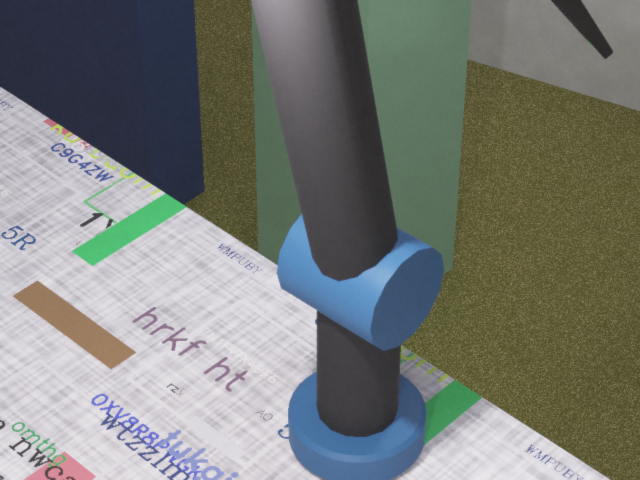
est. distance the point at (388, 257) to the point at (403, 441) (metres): 0.19
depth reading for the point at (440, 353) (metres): 2.79
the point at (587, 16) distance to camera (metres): 1.36
